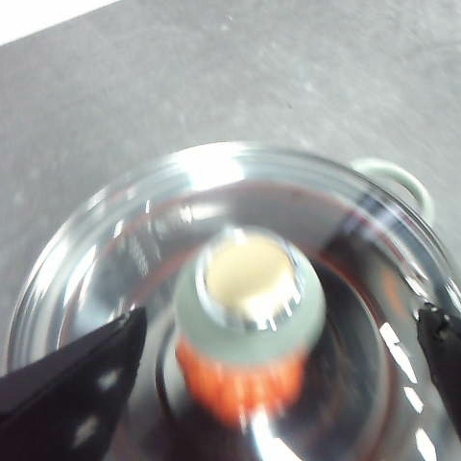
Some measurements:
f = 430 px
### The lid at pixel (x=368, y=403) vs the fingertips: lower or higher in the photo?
Lower

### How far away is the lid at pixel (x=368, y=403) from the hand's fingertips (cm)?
About 5.2 cm

